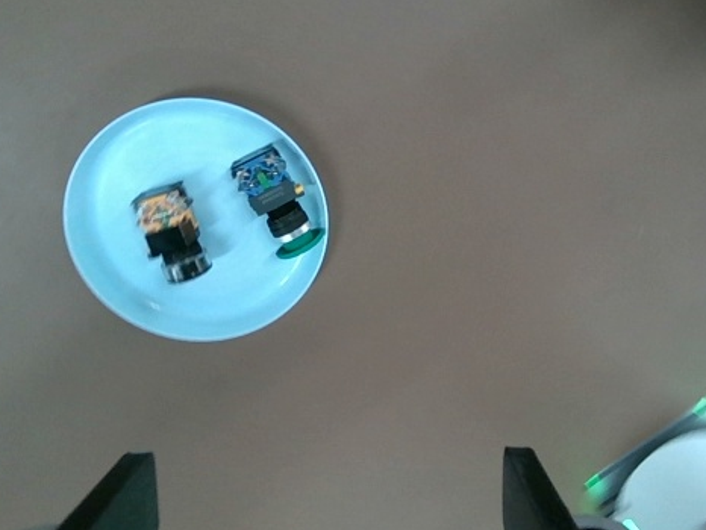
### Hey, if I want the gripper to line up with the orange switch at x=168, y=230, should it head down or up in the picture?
up

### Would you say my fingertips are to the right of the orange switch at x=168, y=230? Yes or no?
yes

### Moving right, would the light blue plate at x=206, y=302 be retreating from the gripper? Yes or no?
no

